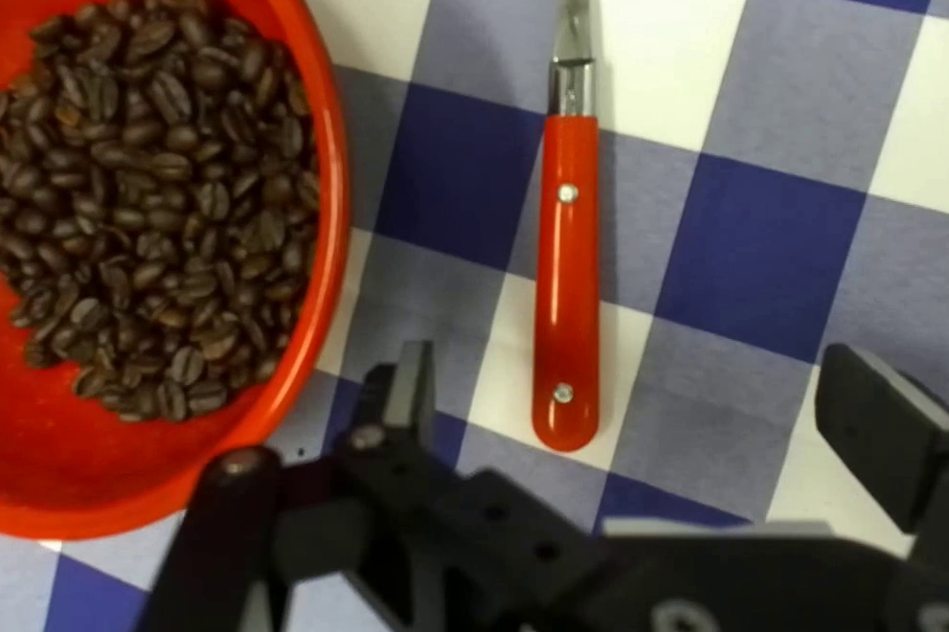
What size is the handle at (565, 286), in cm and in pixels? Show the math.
Actual size: about 8.4 cm
Endpoints: (565, 116), (565, 450)
Apparent size = 450 - 116 = 334 px
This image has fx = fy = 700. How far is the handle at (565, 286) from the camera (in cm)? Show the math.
Depth = focal length * actual size / apparent size = 700 * 8.4 / 334 = 17.6 cm
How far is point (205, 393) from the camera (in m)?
0.185
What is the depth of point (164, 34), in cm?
18.6
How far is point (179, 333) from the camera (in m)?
0.191
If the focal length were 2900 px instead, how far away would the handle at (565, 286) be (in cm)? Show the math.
Depth = focal length * actual size / apparent size = 2900 * 8.4 / 334 = 72.9 cm
